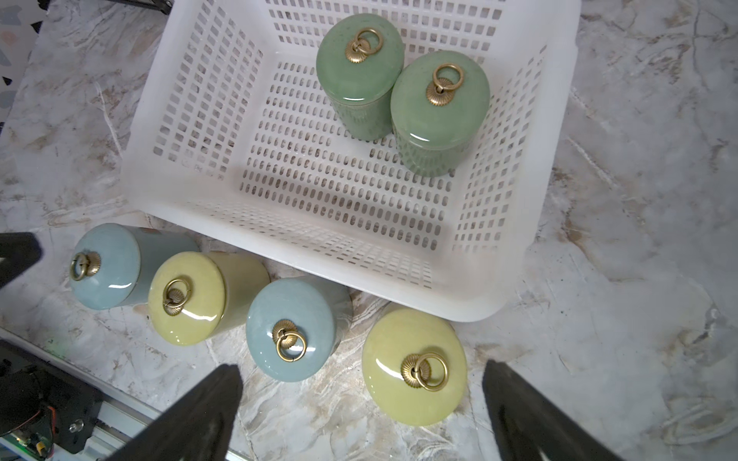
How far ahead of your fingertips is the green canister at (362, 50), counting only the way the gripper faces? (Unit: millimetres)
192 mm
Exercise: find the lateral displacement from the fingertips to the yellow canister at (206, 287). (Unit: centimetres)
left: 14.0 cm
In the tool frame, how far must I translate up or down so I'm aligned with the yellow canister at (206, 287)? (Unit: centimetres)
down: 5.6 cm
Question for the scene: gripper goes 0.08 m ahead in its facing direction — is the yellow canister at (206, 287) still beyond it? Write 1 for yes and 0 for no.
1
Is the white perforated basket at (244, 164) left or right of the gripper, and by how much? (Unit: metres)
left: 0.155 m
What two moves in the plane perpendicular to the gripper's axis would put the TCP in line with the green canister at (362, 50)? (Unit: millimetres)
left: 3 mm; up: 116 mm
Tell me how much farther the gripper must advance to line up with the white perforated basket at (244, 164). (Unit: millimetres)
267 mm
